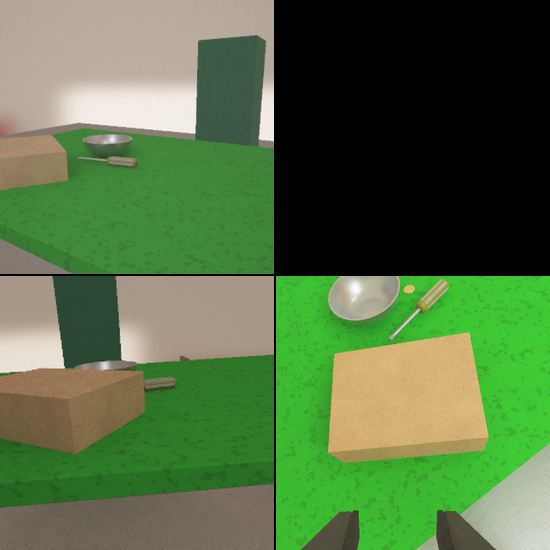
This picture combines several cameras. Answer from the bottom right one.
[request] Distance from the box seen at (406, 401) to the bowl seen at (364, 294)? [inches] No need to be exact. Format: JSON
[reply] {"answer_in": 12}
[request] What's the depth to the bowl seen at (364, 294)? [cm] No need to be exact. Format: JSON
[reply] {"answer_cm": 56}
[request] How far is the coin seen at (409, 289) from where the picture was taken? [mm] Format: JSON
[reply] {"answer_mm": 552}
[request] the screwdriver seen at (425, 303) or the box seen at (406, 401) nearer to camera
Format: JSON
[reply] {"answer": "box"}
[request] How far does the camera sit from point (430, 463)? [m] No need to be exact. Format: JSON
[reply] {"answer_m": 0.40}
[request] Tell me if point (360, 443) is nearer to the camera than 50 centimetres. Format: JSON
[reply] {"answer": true}
